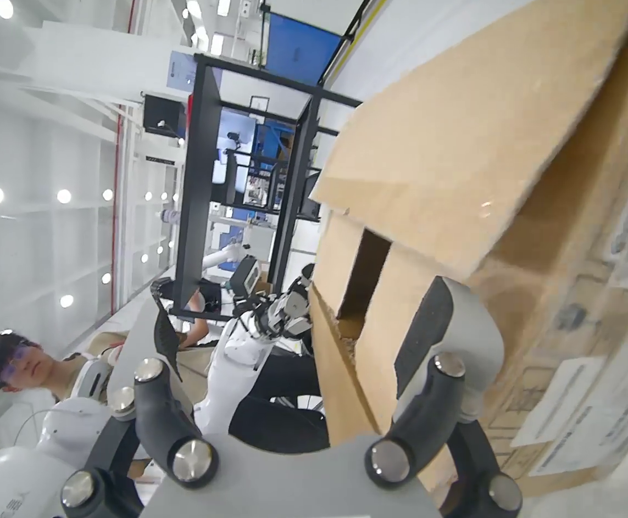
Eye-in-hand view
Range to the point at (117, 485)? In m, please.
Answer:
0.062 m
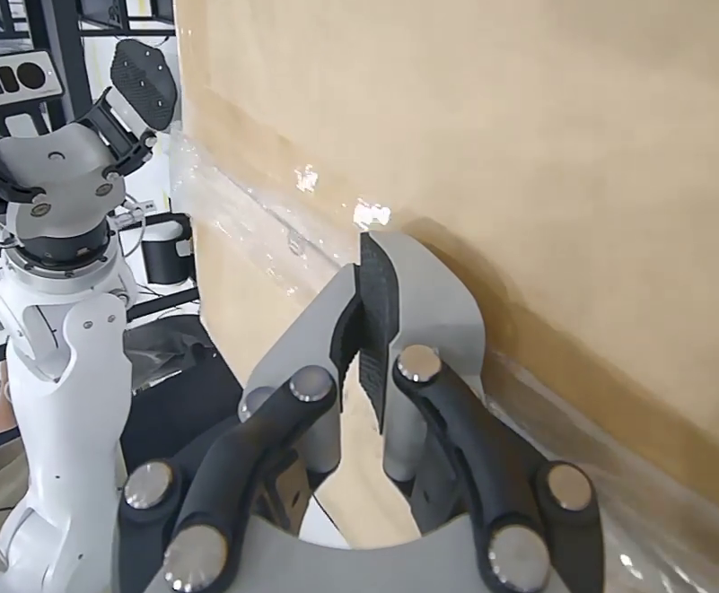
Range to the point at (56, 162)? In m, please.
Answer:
0.241 m
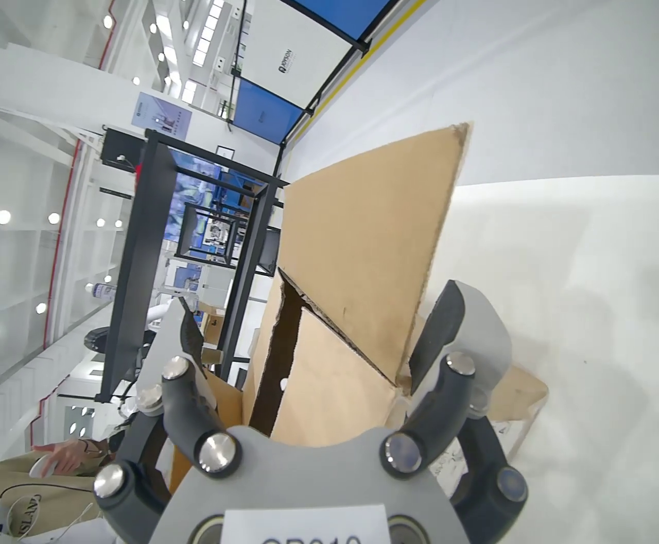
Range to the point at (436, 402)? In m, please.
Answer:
0.063 m
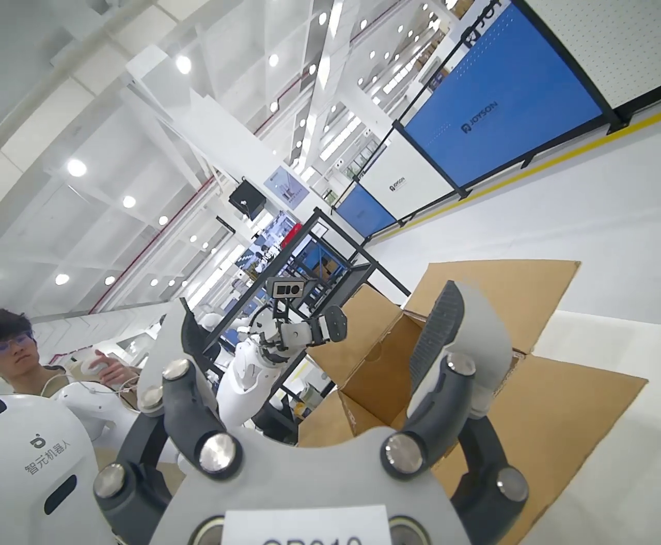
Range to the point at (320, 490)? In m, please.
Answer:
0.051 m
